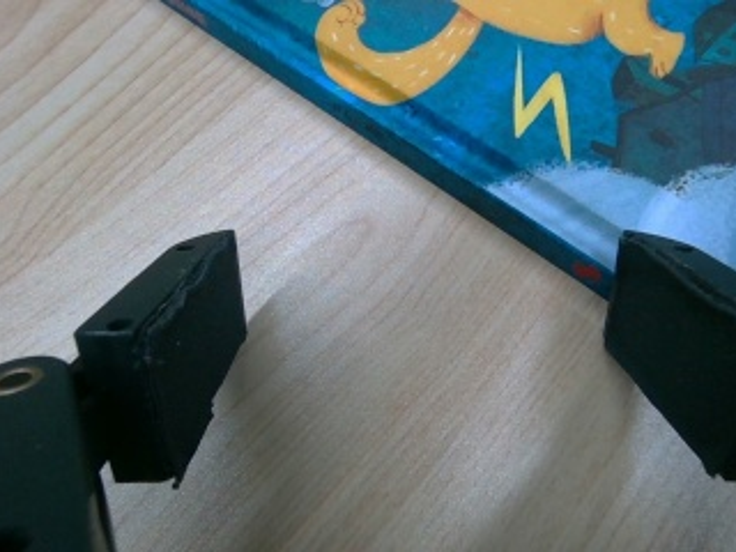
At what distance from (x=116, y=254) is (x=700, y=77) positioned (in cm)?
13.7

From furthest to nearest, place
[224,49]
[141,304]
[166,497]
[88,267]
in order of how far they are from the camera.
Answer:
[224,49] > [88,267] > [166,497] > [141,304]

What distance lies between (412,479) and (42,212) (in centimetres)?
10.1

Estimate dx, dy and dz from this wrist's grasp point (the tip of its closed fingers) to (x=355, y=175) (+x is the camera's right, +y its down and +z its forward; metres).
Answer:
(-0.018, -0.026, 0.007)

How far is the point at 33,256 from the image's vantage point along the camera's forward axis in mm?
112

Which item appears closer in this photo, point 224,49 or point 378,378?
point 378,378

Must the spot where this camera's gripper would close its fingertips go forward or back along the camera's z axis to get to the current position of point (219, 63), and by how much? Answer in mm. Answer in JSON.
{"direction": "forward", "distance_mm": 25}

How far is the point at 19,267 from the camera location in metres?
0.111

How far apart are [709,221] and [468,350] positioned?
54mm

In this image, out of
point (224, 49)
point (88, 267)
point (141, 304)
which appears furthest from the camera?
point (224, 49)

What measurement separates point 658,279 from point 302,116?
90 millimetres

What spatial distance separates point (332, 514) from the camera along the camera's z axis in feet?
0.290

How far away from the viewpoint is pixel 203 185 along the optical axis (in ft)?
0.390

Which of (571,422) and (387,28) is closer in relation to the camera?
(571,422)

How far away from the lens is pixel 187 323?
72 millimetres

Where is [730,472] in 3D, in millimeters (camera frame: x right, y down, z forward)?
(49, 27, 64)

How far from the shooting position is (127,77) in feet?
0.441

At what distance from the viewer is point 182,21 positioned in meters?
0.143

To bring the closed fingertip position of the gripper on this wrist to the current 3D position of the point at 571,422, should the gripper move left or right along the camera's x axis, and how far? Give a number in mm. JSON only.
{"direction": "right", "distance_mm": 24}

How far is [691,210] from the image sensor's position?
0.316 feet

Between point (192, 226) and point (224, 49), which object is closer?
point (192, 226)

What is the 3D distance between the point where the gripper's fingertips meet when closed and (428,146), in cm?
3.2

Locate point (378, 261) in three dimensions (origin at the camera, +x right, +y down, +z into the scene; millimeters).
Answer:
(2, -3, 109)

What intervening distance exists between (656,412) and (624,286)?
1.11 inches

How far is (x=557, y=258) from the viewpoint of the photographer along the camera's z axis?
0.100 m

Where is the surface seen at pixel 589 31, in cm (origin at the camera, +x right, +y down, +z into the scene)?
(5.3, -5.9, 11.6)

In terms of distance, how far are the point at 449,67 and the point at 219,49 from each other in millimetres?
65
